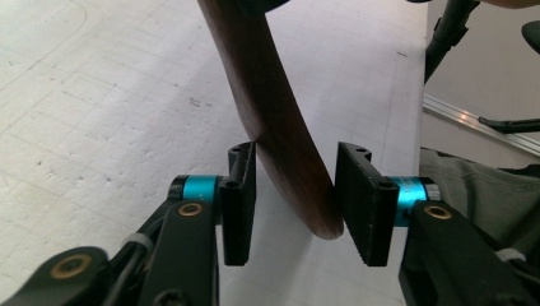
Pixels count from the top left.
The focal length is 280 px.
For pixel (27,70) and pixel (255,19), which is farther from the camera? Pixel (27,70)
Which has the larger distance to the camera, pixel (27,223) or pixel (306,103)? Pixel (306,103)
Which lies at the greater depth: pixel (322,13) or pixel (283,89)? Pixel (322,13)
